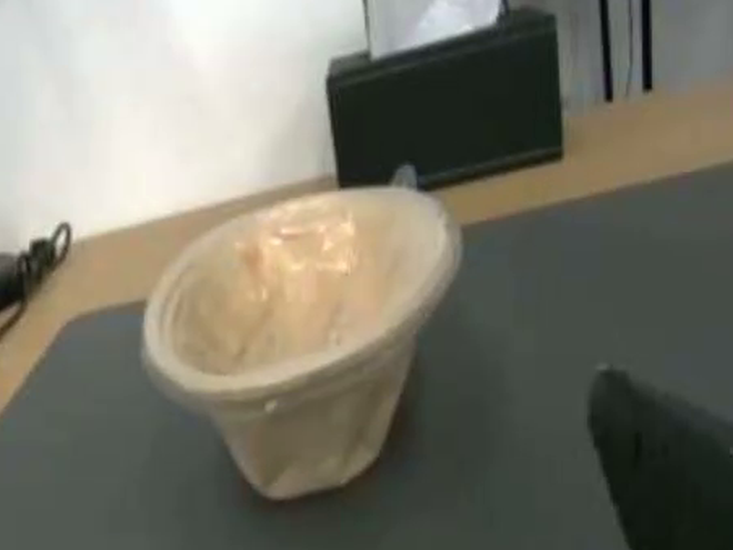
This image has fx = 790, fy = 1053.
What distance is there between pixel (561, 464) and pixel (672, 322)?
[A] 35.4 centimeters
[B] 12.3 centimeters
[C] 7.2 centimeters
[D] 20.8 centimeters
B

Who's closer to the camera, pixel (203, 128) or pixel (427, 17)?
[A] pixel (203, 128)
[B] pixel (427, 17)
B

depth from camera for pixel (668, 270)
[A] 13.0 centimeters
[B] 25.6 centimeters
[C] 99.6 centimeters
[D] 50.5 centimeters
D

